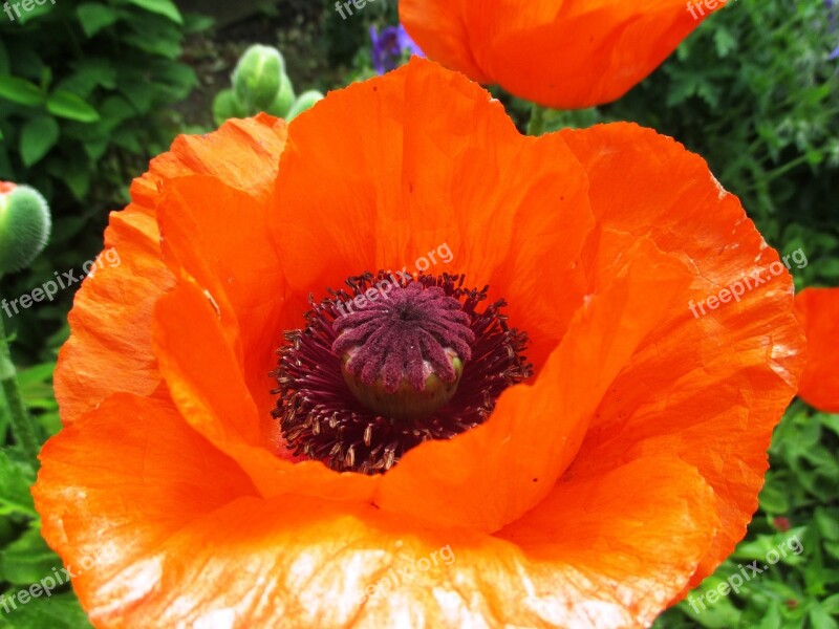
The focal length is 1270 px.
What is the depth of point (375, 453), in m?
0.246
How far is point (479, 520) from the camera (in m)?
0.211
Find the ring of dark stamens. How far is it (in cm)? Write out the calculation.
Pixel: (362, 428)
Edges: (274, 415), (525, 344)
Apparent span = sqrt((525 - 274)^2 + (415 - 344)^2) = 261 px
Actual span: about 5.3 cm
Distance = focal length * actual span / apparent span = 1270 * 5.3 / 261 = 25.8 cm
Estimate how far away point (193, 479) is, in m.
0.221
